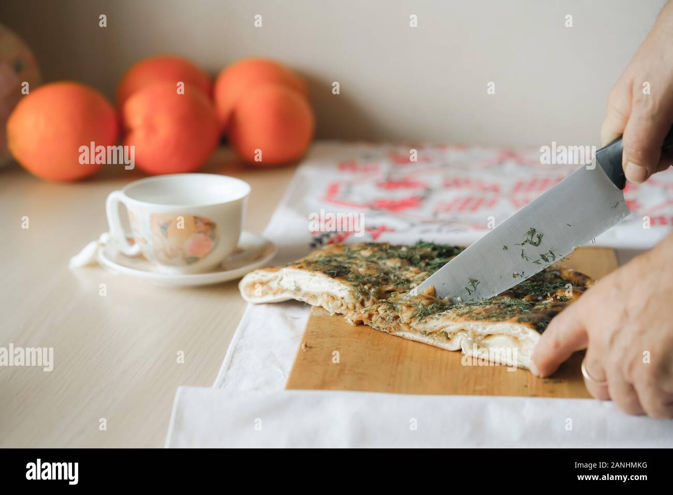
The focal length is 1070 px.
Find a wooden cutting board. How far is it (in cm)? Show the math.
Position in the image: (420, 360)
Edges: (291, 371), (581, 352)
Apparent size = √((581 - 291)² + (371 - 352)²) = 291 px
True size ≈ 18.6 cm
Distance = focal length × true size / apparent size = 1070 × 18.6 / 291 = 68.4 cm
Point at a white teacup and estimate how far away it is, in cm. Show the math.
Position in the image: (180, 219)
Edges: (109, 223), (242, 215)
Apparent size = √((242 - 109)² + (223 - 215)²) = 133 px
True size ≈ 10.1 cm
Distance = focal length × true size / apparent size = 1070 × 10.1 / 133 = 81.3 cm
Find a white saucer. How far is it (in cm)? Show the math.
Position in the image: (224, 272)
Edges: (103, 266), (273, 256)
Apparent size = √((273 - 103)² + (266 - 256)²) = 170 px
True size ≈ 13.2 cm
Distance = focal length × true size / apparent size = 1070 × 13.2 / 170 = 83.1 cm
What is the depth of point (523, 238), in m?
0.734
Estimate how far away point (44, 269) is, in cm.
86.5
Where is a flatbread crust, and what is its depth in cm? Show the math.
Position in the image: (422, 315)
Edges: (247, 274), (551, 317)
Apparent size = √((551 - 247)² + (317 - 274)²) = 307 px
True size ≈ 21.1 cm
Distance = focal length × true size / apparent size = 1070 × 21.1 / 307 = 73.5 cm
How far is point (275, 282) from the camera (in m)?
0.781
